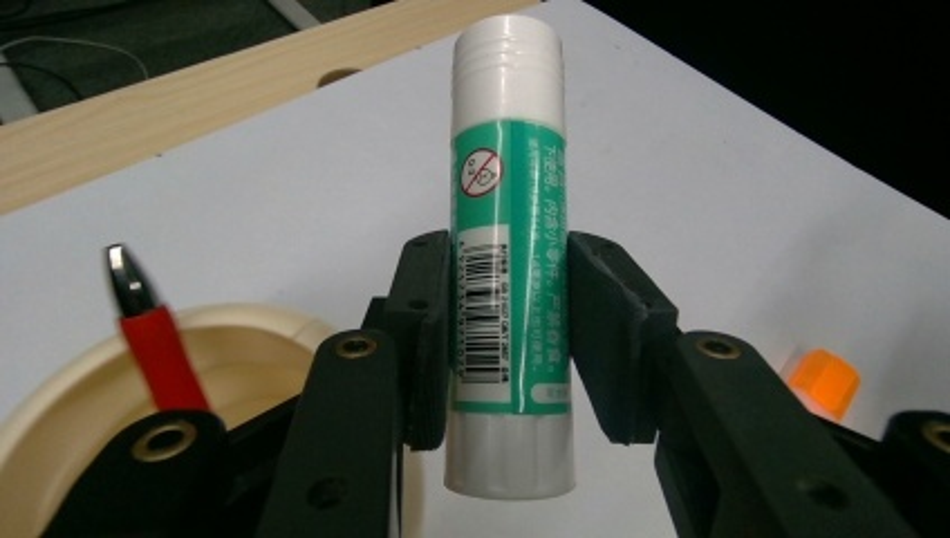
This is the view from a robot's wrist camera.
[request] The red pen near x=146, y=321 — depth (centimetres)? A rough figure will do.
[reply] Roughly 11 centimetres.
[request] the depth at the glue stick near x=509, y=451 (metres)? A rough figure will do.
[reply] Roughly 0.08 metres.
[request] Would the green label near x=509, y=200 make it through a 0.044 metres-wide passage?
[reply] Yes.
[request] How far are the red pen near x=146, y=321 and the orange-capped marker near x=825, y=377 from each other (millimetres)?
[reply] Roughly 284 millimetres.
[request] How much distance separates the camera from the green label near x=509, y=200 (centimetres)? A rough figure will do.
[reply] Roughly 8 centimetres.
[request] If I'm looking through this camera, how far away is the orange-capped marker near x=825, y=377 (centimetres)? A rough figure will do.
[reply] Roughly 24 centimetres.
